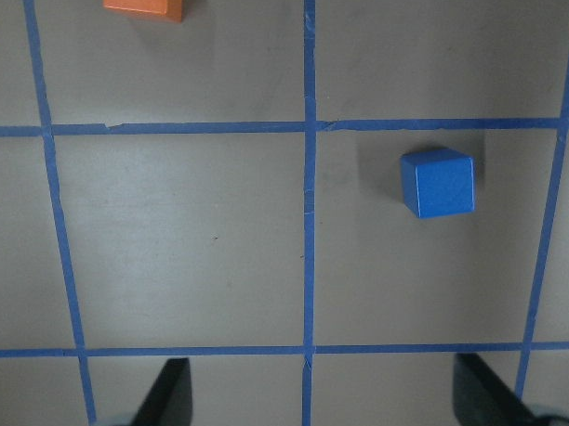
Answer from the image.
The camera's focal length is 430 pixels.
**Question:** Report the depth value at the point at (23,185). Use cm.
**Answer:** Roughly 41.9 centimeters

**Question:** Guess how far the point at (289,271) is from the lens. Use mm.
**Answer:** Roughly 444 millimeters

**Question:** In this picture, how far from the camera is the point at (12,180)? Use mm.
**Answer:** Roughly 418 millimeters

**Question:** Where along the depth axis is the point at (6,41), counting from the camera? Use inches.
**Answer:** Roughly 15.0 inches

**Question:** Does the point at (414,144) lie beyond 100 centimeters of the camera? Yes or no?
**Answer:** No

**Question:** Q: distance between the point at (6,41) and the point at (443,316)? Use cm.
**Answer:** Roughly 49.9 centimeters

